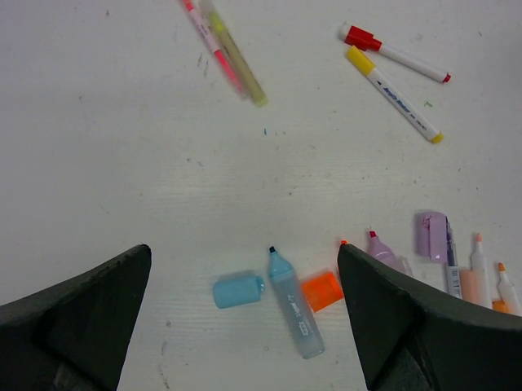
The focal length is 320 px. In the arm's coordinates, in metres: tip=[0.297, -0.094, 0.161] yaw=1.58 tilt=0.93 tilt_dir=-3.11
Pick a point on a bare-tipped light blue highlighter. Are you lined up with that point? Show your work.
Bare-tipped light blue highlighter: pixel (298, 314)
Spot straight below the gripper: (260, 238)
Offset right in the picture ~ 0.033 m
Offset up in the picture ~ -0.065 m
Picture right, in the arm's axes = (cos(yaw), sin(yaw)) = (cos(1.58), sin(1.58)) = (-0.009, 1.000)
Picture up, in the arm's axes = (-sin(yaw), cos(yaw)) = (-1.000, -0.009)
Move = offset right * picture right + offset up * picture up = 0.033 * (-0.009, 1.000) + (-0.065) * (-1.000, -0.009) = (0.065, 0.034) m
Target = tip + move = (0.297, -0.094) + (0.065, 0.034) = (0.362, -0.060) m
Distance to move = sqrt(0.065**2 + 0.034**2) = 0.073 m
Lined up (within 0.02 m)? 0.073 >= 0.02, so no
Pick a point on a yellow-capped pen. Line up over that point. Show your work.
Yellow-capped pen: pixel (218, 28)
Spot straight below the gripper: (260, 238)
Offset right in the picture ~ -0.041 m
Offset up in the picture ~ 0.202 m
Picture right, in the arm's axes = (cos(yaw), sin(yaw)) = (cos(1.58), sin(1.58)) = (-0.009, 1.000)
Picture up, in the arm's axes = (-sin(yaw), cos(yaw)) = (-1.000, -0.009)
Move = offset right * picture right + offset up * picture up = -0.041 * (-0.009, 1.000) + 0.202 * (-1.000, -0.009) = (-0.202, -0.043) m
Target = tip + move = (0.297, -0.094) + (-0.202, -0.043) = (0.095, -0.137) m
Distance to move = sqrt((-0.202)**2 + (-0.043)**2) = 0.207 m
Lined up before the move (within 0.02 m)? 0.207 >= 0.02, so no
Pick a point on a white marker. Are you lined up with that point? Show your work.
White marker: pixel (356, 37)
Spot straight below the gripper: (260, 238)
Offset right in the picture ~ 0.091 m
Offset up in the picture ~ 0.189 m
Picture right, in the arm's axes = (cos(yaw), sin(yaw)) = (cos(1.58), sin(1.58)) = (-0.009, 1.000)
Picture up, in the arm's axes = (-sin(yaw), cos(yaw)) = (-1.000, -0.009)
Move = offset right * picture right + offset up * picture up = 0.091 * (-0.009, 1.000) + 0.189 * (-1.000, -0.009) = (-0.190, 0.089) m
Target = tip + move = (0.297, -0.094) + (-0.190, 0.089) = (0.107, -0.005) m
Distance to move = sqrt((-0.190)**2 + 0.089**2) = 0.210 m
Lined up (within 0.02 m)? 0.210 >= 0.02, so no
